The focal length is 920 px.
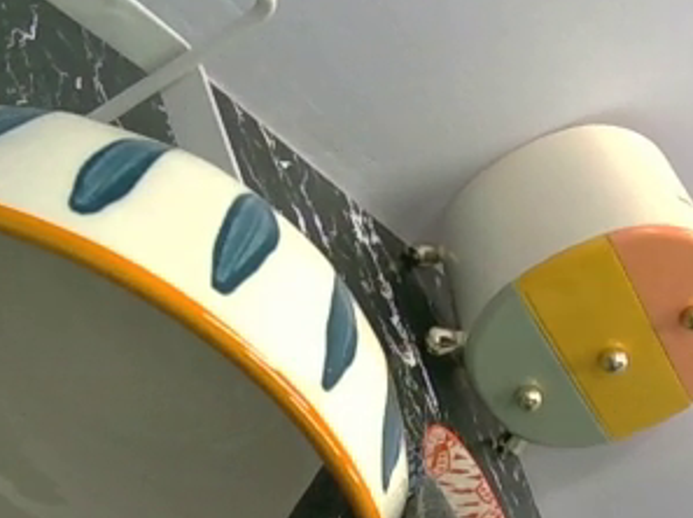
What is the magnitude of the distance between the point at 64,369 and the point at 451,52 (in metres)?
0.558

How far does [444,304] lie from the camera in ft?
2.782

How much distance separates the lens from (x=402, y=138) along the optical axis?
0.748 meters

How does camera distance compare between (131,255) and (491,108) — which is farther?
(491,108)

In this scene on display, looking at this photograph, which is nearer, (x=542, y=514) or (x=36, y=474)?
(x=36, y=474)

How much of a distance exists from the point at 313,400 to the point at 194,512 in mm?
69

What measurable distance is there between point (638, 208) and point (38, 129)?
2.114ft

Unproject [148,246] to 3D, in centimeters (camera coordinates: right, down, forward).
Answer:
(-2.3, -0.1, 10.7)

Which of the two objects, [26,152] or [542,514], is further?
[542,514]

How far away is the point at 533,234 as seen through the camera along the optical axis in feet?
2.399

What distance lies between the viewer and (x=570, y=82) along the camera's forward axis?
75.4 cm

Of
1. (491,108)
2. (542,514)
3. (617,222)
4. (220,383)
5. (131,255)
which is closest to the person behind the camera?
(131,255)

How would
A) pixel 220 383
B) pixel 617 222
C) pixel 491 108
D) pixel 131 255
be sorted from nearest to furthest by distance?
1. pixel 131 255
2. pixel 220 383
3. pixel 617 222
4. pixel 491 108

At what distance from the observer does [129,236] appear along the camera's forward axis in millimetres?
107

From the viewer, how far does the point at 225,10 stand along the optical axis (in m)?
0.576

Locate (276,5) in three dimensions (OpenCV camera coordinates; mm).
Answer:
(-42, -153, 588)

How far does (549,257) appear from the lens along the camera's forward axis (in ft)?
2.304

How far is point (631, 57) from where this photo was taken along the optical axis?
2.443 ft

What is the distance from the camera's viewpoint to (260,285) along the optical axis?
0.378 ft

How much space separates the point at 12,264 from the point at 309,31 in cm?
48.9

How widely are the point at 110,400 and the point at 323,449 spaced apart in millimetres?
68

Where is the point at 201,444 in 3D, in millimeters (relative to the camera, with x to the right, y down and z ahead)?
(-26, 33, 163)

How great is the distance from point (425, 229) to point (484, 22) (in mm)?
251
